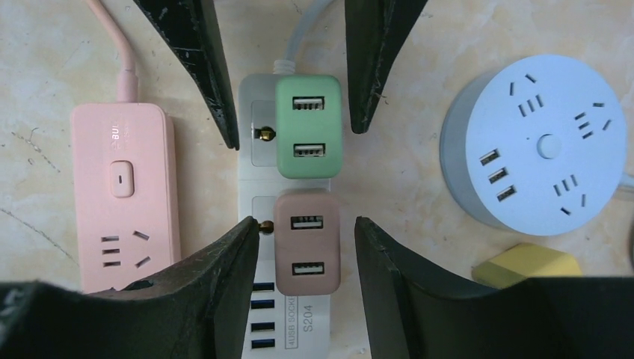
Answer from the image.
Q: To get the white power strip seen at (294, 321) onto the green USB plug, is the required image direction down or up?
A: up
Q: Is the green USB plug narrow enough for gripper fingers that max out at 2in?
A: yep
